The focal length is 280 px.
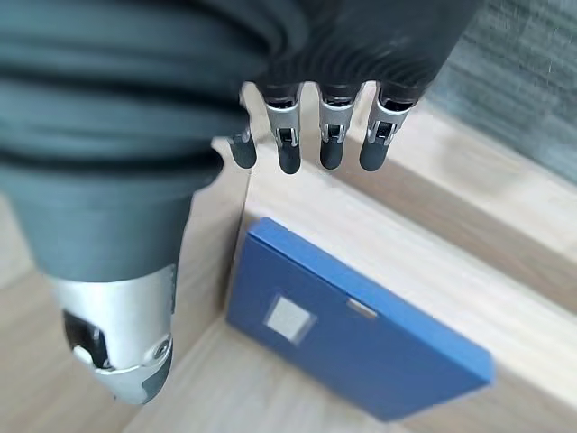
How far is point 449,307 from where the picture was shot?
302 millimetres

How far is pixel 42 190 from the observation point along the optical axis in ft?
0.150

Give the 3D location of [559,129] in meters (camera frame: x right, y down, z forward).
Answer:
(0.538, -0.191, 0.523)

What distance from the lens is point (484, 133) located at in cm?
57.7

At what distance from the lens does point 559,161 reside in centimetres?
55.0

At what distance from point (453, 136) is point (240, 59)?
63.8cm

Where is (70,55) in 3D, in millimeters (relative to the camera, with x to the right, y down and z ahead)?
(-27, -23, 38)

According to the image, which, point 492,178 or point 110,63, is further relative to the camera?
point 492,178

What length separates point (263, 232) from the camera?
1.013 ft

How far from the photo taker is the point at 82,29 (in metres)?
0.036

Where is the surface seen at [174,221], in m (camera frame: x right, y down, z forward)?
(-0.021, -0.002, 0.060)

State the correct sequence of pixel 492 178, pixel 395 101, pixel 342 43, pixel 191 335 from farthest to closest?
pixel 492 178 → pixel 191 335 → pixel 395 101 → pixel 342 43

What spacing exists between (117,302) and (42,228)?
0.021 meters

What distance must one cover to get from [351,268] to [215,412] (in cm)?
30.0

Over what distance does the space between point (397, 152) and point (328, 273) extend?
41.8 cm

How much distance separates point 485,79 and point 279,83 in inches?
25.44

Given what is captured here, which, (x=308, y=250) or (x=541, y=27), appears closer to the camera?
(x=308, y=250)

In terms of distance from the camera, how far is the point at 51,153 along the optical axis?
0.044 metres

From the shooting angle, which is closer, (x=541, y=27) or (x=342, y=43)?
(x=342, y=43)

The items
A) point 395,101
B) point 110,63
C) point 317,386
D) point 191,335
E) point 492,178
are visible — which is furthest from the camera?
point 492,178

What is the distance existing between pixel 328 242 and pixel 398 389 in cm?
22.4

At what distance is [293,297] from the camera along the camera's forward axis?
0.340 meters

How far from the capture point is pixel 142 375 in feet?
0.260
